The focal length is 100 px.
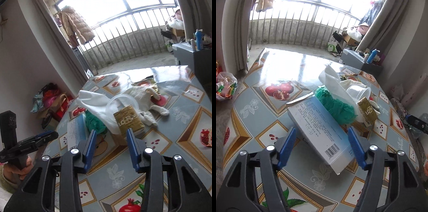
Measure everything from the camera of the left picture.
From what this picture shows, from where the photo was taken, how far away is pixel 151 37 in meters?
1.736

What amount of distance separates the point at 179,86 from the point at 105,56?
8.307ft

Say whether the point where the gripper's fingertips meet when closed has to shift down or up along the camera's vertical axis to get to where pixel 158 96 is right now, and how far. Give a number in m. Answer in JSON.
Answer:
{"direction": "up", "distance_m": 0.065}

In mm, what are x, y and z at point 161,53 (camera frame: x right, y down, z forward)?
(1198, -1178, 1766)

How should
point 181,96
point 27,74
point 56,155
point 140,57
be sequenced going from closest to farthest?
point 181,96 < point 56,155 < point 27,74 < point 140,57

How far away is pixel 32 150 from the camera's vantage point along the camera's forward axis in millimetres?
166

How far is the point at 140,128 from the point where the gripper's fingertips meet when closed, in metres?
0.098

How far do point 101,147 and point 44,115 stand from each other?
48.30 inches

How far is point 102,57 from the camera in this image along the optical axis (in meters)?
2.489

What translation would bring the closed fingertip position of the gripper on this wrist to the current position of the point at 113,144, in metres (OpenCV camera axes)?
(0.010, 0.056, 0.110)

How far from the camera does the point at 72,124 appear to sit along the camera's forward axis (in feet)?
1.107

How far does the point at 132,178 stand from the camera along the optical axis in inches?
6.16

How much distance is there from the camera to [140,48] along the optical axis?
2030 millimetres

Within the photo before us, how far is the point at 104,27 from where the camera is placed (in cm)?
187.4

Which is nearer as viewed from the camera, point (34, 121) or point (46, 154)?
point (46, 154)

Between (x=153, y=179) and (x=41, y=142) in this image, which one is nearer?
(x=153, y=179)

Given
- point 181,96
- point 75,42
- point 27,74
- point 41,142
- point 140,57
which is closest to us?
point 41,142

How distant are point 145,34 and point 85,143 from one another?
8.240 ft

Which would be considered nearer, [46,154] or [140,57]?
[46,154]

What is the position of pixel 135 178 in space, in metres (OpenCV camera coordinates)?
(0.056, 0.142, 0.155)

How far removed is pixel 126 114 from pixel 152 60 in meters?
1.868

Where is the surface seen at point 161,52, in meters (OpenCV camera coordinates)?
(1.236, -1.242, 1.811)

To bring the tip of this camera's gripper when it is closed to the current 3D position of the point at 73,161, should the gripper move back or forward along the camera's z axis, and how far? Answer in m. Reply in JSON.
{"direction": "back", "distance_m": 0.061}

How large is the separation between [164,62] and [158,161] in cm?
185.2

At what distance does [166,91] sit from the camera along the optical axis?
0.272 metres

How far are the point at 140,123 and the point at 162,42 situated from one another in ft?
8.056

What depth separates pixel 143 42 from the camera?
75.07 inches
